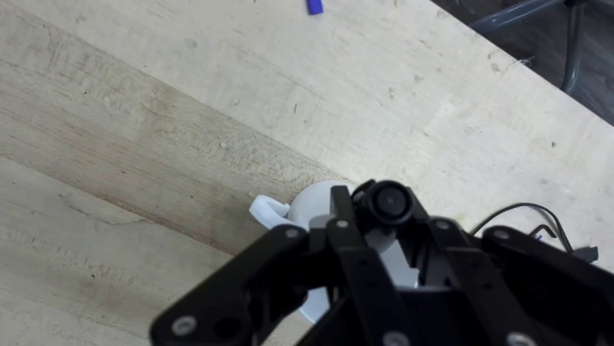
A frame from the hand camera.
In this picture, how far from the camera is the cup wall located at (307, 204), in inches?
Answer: 10.0 inches
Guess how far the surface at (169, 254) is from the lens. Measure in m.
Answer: 0.260 metres
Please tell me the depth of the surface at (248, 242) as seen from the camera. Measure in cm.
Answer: 26.6 centimetres
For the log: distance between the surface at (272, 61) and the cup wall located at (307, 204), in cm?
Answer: 10.2 centimetres
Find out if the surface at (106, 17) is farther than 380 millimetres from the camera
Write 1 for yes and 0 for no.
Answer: 0
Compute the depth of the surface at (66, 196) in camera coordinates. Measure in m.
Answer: 0.242 metres
